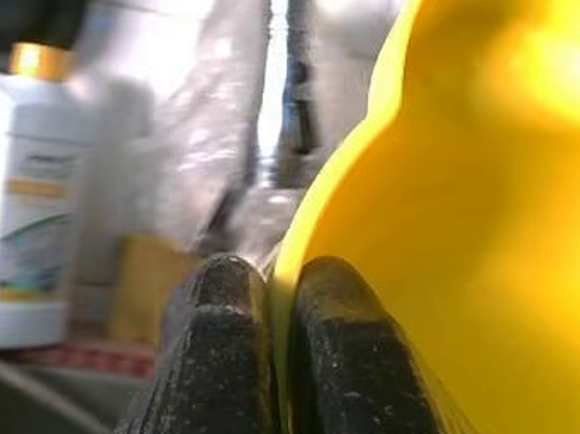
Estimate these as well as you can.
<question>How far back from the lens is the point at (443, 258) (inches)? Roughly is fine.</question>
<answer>6 inches</answer>
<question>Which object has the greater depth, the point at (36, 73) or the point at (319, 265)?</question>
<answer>the point at (36, 73)</answer>
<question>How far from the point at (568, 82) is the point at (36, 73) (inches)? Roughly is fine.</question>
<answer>16 inches</answer>
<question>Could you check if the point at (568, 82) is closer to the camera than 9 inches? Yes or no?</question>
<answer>yes</answer>
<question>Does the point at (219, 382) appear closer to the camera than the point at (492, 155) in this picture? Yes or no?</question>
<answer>yes</answer>
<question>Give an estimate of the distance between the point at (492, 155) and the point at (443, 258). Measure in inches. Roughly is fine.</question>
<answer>1 inch</answer>
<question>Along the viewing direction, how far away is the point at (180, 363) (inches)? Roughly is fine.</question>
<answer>3 inches</answer>
